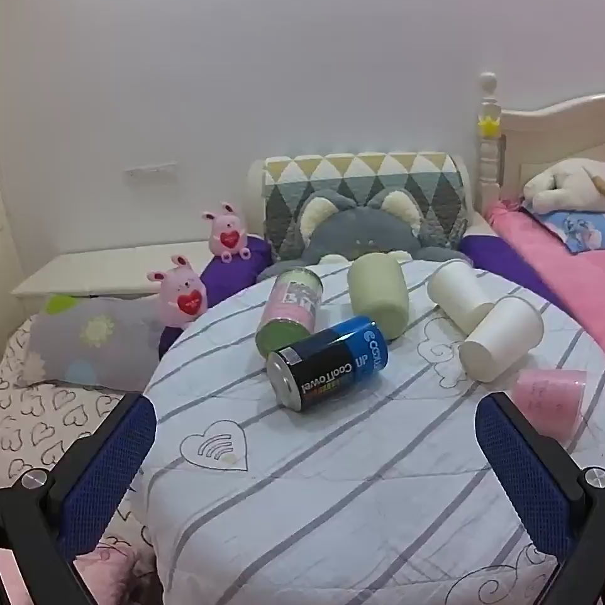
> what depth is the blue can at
357 mm
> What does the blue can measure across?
61 mm
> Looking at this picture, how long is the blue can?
118 mm
